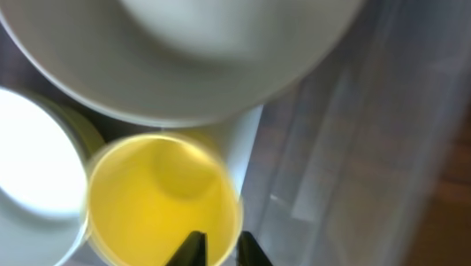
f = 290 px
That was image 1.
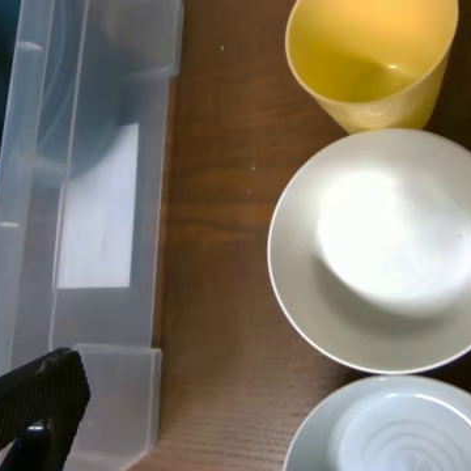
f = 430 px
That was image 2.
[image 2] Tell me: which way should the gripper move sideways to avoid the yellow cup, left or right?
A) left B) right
A
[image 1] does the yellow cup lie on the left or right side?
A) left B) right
A
